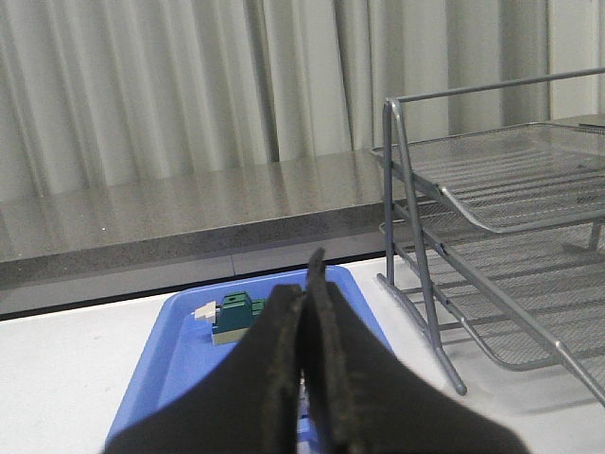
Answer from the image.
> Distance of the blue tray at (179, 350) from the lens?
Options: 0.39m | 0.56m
0.56m
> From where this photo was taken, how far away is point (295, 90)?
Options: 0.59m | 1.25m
1.25m
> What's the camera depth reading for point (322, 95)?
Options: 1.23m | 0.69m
1.23m
